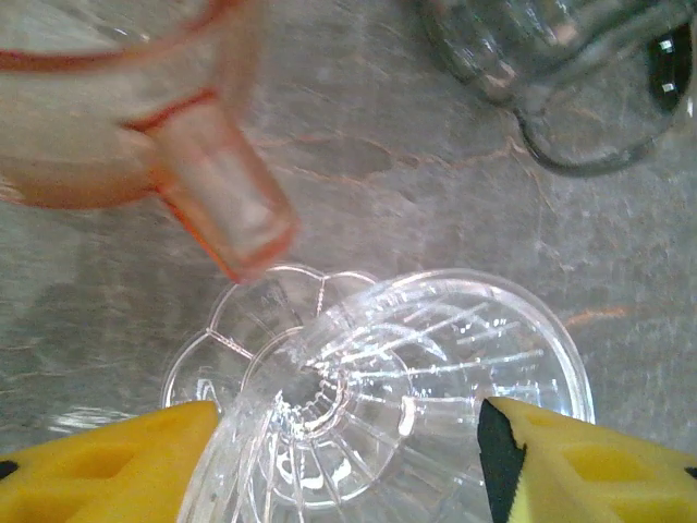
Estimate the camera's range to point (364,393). 6.8 inches
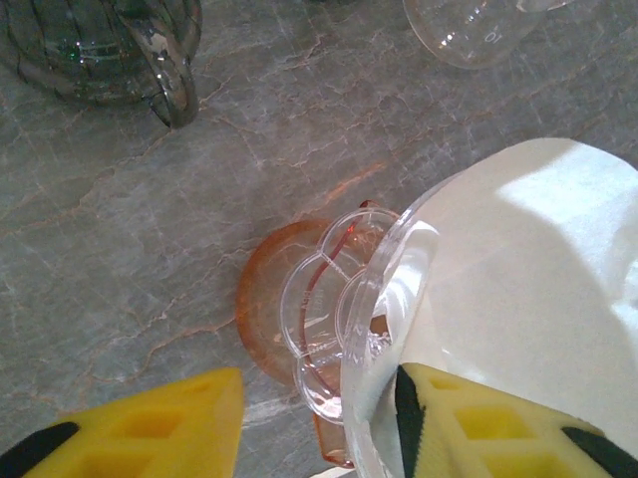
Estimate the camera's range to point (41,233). 8.2 inches
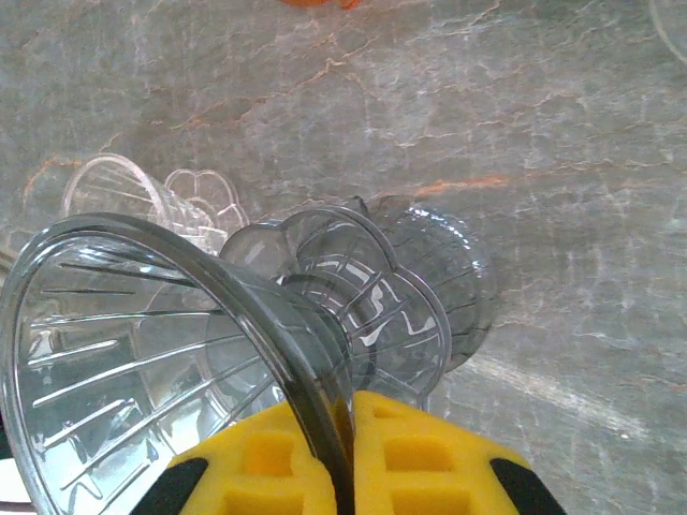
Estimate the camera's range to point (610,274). 8.6 inches
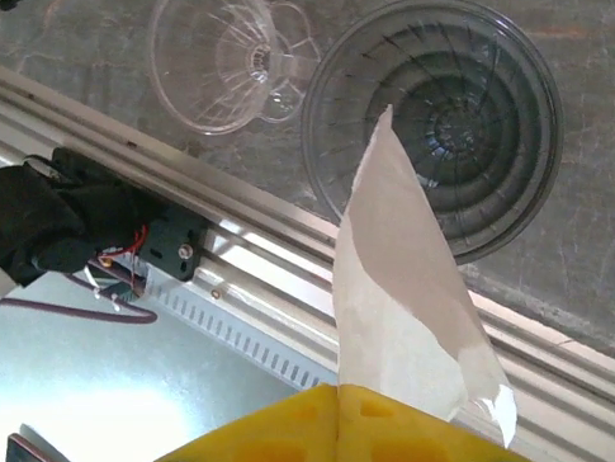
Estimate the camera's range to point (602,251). 12.7 inches
